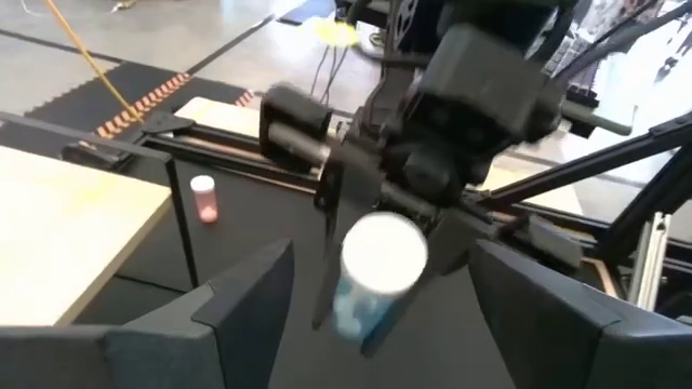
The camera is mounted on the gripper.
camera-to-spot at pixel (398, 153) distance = 18.4 centimetres
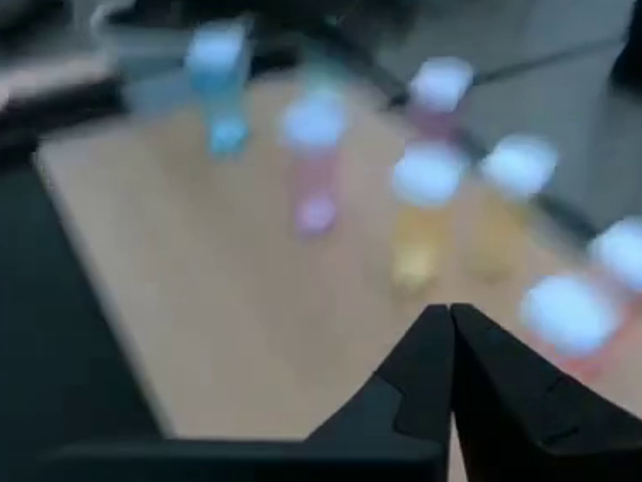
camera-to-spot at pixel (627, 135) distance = 210.5 centimetres
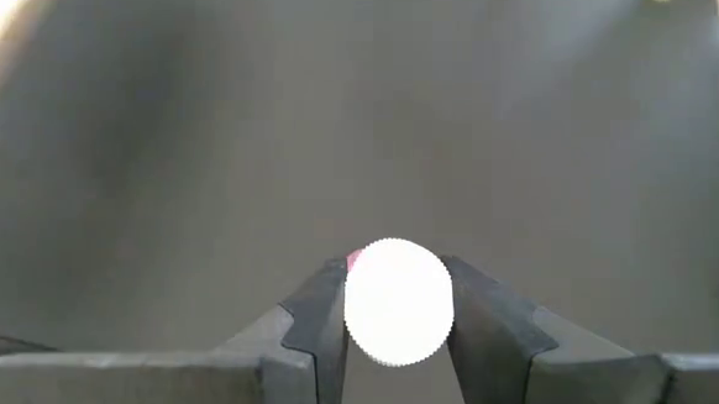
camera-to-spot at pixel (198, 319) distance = 26.4 centimetres
